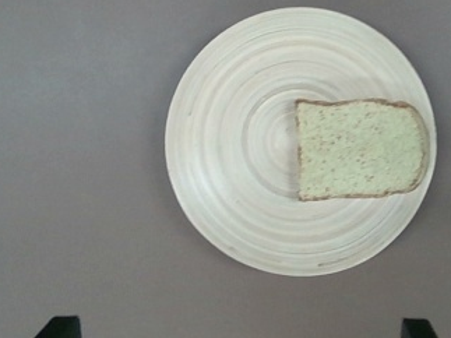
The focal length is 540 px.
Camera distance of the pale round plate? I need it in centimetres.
62.7 centimetres
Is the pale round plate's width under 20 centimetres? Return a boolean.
False
